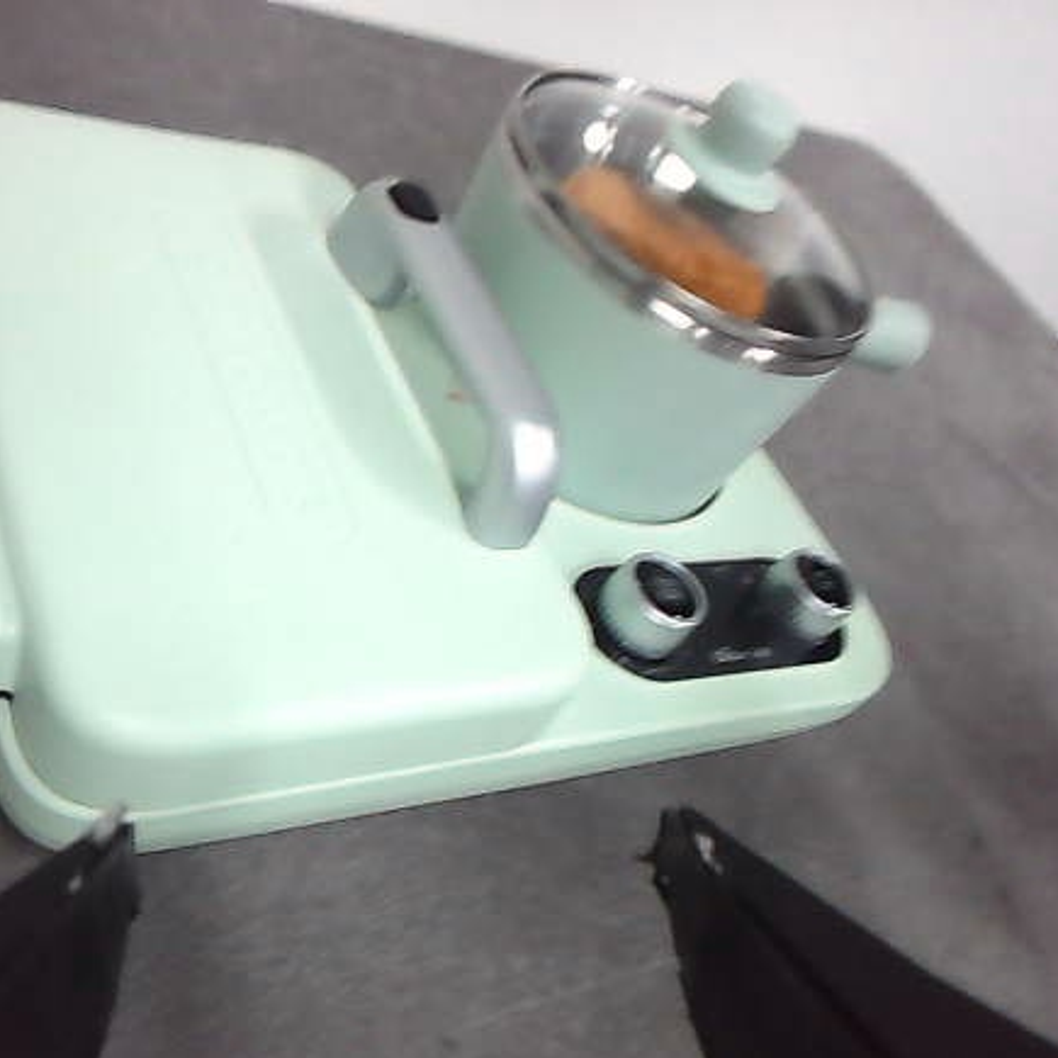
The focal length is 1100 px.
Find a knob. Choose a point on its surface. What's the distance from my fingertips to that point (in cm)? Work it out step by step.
Where the fingertips would meet: pixel (410, 850), depth: about 12.3 cm
Knob: pixel (653, 597), depth: about 37.4 cm
Ahead = object depth - fingertip depth = 37.4 - 12.3 = 25.1 cm
Right of the fingertips: about 8.4 cm
Down from the fingertips: about -2.6 cm
Distance = sqrt(ahead^2 + right^2 + down^2) = sqrt(25.1^2 + 8.4^2 + (-2.6)^2) = 26.6 cm
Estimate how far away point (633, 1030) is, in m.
0.357
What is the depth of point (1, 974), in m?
0.089
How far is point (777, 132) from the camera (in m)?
0.383
